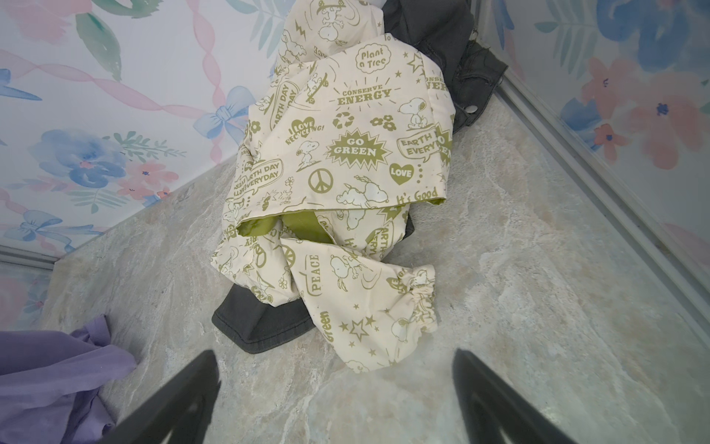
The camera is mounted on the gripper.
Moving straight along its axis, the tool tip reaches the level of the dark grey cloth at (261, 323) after 222 mm.
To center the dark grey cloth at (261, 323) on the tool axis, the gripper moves 114 mm left and 220 mm down.
